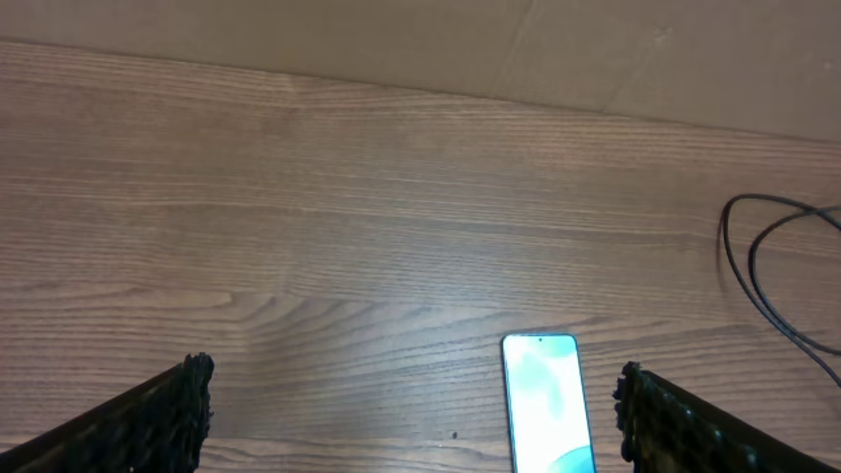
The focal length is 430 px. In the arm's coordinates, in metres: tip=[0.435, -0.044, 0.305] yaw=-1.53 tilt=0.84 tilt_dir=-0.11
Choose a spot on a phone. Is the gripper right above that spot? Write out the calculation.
Phone: at (544, 381)
Spot straight below the gripper: (361, 397)
Error right in the picture ≈ 0.170 m
Error up in the picture ≈ 0.016 m
Picture right, in the arm's axes = (cos(yaw), sin(yaw)) = (cos(-1.53), sin(-1.53)) = (0.041, -0.999)
Picture up, in the arm's axes = (-sin(yaw), cos(yaw)) = (0.999, 0.041)
Move = error right * picture right + error up * picture up = 0.170 * (0.041, -0.999) + 0.016 * (0.999, 0.041) = (0.023, -0.169) m
Target = tip + move = (0.435, -0.044) + (0.023, -0.169) = (0.458, -0.213) m
Distance to move = sqrt(0.023^2 + (-0.169)^2) = 0.171 m
Lined up (within 0.02 m)? 0.171 >= 0.02, so no
